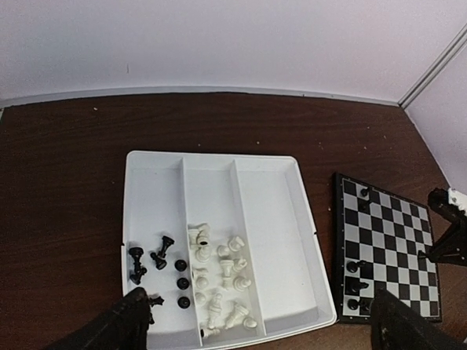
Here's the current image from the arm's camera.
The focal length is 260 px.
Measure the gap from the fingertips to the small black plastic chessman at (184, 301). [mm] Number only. 250
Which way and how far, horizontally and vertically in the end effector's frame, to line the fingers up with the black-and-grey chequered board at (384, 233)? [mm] right 238; down 212
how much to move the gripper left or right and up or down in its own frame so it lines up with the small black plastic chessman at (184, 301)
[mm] left 96; down 186
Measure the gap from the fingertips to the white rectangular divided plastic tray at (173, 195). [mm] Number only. 308
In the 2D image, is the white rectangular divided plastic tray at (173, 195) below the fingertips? no
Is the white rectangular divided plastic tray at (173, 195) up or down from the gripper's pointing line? down
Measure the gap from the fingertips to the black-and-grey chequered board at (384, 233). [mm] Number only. 442
